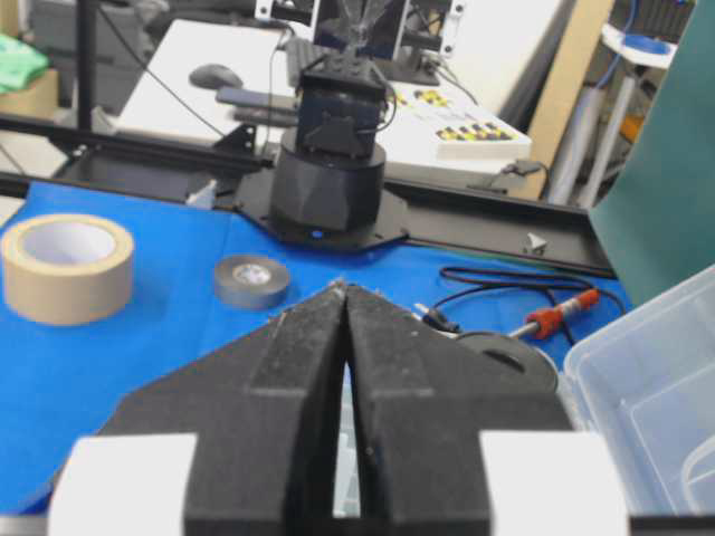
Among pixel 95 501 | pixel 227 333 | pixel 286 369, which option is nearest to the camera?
pixel 95 501

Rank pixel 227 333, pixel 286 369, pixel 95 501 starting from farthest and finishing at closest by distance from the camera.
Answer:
pixel 227 333, pixel 286 369, pixel 95 501

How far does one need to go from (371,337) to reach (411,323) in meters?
0.012

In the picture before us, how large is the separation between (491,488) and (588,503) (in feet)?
0.035

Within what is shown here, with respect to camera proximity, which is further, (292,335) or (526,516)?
(292,335)

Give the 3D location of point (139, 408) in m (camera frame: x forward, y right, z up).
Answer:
(0.089, -0.026, -0.016)

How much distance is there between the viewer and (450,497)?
0.078m

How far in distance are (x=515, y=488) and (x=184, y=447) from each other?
36 mm

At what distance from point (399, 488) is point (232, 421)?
0.069 ft

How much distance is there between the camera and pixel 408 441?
0.084m

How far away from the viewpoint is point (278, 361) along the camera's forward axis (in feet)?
0.347

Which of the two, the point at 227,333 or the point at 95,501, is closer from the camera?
the point at 95,501

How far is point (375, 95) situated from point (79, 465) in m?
0.653

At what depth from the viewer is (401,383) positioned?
9.7cm

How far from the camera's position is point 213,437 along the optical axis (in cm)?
8.1

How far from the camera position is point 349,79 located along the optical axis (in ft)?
2.257

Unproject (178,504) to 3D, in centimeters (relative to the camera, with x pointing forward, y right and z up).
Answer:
(7.7, -1.9, -2.4)

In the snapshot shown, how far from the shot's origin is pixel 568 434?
0.082 m

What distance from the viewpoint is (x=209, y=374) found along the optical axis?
100mm

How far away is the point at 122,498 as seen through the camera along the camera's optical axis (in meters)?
0.077

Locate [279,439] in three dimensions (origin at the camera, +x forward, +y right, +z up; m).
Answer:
(0.082, -0.008, -0.018)

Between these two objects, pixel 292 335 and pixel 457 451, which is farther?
pixel 292 335
